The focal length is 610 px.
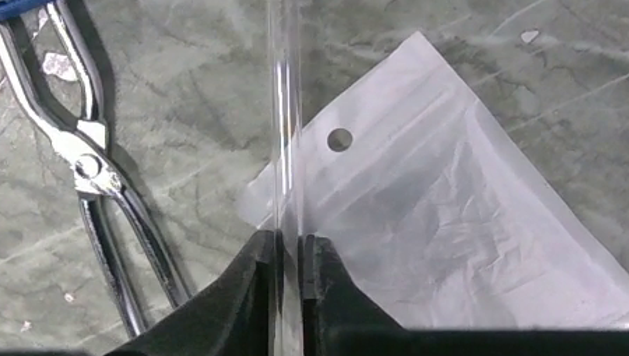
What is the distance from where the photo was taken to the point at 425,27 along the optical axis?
134 millimetres

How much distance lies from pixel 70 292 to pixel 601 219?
136 millimetres

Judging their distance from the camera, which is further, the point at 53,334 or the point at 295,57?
the point at 53,334

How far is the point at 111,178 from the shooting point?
14.5cm

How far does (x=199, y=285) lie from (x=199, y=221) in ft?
0.060

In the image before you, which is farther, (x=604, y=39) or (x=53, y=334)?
(x=53, y=334)

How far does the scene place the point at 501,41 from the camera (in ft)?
0.445

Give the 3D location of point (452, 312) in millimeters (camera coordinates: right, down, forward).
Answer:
(35, 34, 154)

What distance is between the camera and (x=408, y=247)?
0.150 metres

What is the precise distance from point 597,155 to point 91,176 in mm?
121

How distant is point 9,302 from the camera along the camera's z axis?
15.7 centimetres

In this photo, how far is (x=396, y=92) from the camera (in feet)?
0.452

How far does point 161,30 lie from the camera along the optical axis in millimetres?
133

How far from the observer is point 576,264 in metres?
0.153

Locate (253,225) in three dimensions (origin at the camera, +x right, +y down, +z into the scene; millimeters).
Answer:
(-15, 12, 150)

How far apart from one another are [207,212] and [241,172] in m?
0.014

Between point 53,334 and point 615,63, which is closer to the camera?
point 615,63

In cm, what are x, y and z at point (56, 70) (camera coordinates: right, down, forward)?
(-5.8, -2.4, 13.6)

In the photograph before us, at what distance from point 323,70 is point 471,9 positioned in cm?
3.5

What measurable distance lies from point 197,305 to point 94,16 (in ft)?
0.237

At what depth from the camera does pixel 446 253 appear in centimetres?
15.0
